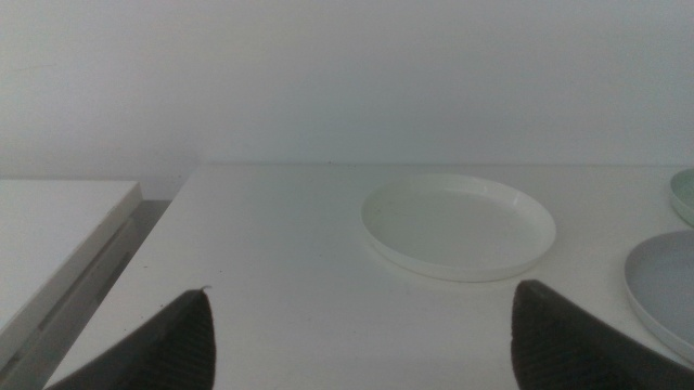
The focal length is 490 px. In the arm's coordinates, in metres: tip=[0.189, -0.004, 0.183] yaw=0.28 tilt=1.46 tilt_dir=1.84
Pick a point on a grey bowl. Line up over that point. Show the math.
Grey bowl: at (663, 287)
Where the gripper would land: below the picture
Gap right in the picture ≈ 0.258 m
Gap up in the picture ≈ 0.222 m
Picture right, in the arm's axes = (cos(yaw), sin(yaw)) = (cos(0.28), sin(0.28)) = (0.961, 0.276)
Picture up, in the arm's axes = (-sin(yaw), cos(yaw)) = (-0.276, 0.961)
Move = gap right × picture right + gap up × picture up = 0.258 × (0.961, 0.276) + 0.222 × (-0.276, 0.961) = (0.187, 0.285) m
Target = tip + move = (0.189, -0.004) + (0.187, 0.285) = (0.376, 0.281) m
Length of the move = √(0.187² + 0.285²) = 0.341 m
Lined up already (within 0.02 m)? 0.341 ≥ 0.02, so no
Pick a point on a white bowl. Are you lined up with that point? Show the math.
White bowl: at (458, 225)
Where the gripper would land: below the picture
Gap right in the picture ≈ 0.112 m
Gap up in the picture ≈ 0.326 m
Picture right, in the arm's axes = (cos(yaw), sin(yaw)) = (cos(0.28), sin(0.28)) = (0.961, 0.276)
Picture up, in the arm's axes = (-sin(yaw), cos(yaw)) = (-0.276, 0.961)
Move = gap right × picture right + gap up × picture up = 0.112 × (0.961, 0.276) + 0.326 × (-0.276, 0.961) = (0.018, 0.344) m
Target = tip + move = (0.189, -0.004) + (0.018, 0.344) = (0.207, 0.340) m
Length of the move = √(0.018² + 0.344²) = 0.344 m
Lined up (within 0.02 m)? 0.344 ≥ 0.02, so no
